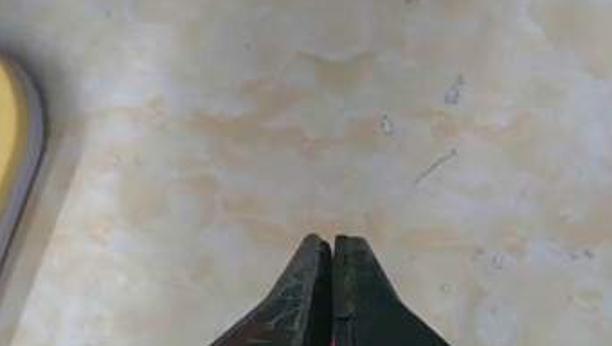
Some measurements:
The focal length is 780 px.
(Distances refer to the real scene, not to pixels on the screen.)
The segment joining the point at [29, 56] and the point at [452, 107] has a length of 17 cm.
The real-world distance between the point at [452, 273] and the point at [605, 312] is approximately 5 cm.
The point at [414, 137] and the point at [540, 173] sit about 4 cm from each other.
